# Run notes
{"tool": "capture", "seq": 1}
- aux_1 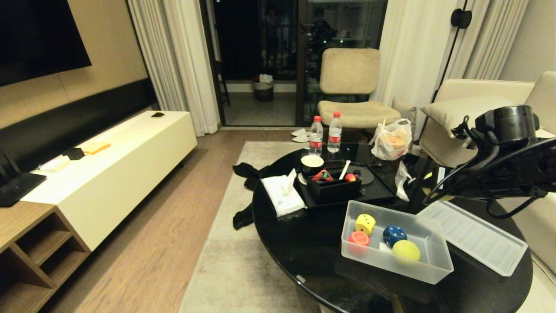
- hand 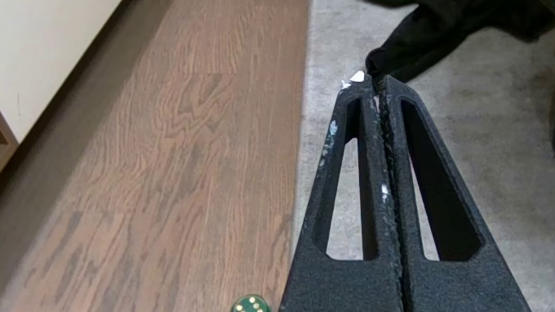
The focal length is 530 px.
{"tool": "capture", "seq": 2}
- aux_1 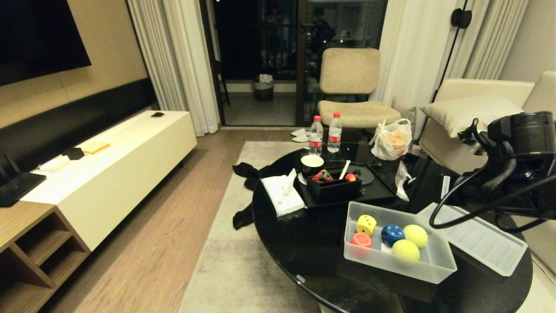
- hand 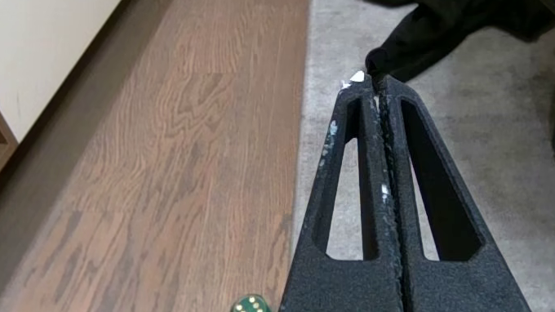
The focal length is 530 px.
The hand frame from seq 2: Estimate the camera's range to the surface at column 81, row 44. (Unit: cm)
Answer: 109.1 cm
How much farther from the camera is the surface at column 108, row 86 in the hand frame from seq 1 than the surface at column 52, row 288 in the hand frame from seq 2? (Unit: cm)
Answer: 33.9 cm
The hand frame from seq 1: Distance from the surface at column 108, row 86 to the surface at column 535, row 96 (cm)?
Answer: 92.2 cm
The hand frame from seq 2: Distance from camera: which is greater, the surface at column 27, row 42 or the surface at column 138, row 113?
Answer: the surface at column 138, row 113
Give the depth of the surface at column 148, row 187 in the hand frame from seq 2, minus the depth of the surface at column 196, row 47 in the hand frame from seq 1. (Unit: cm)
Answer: -29.3 cm
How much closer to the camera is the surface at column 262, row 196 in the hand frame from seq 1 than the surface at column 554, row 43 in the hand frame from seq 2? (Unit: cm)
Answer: 23.3 cm
